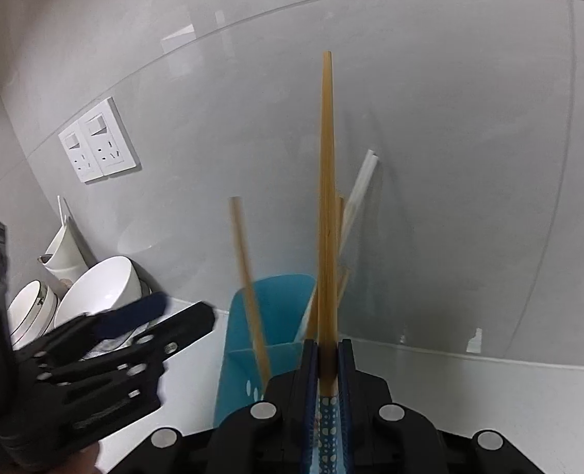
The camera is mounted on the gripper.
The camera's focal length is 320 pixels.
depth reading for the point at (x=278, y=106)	0.209 m
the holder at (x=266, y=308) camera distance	0.286 m
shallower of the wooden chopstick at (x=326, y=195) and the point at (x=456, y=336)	The wooden chopstick at (x=326, y=195)
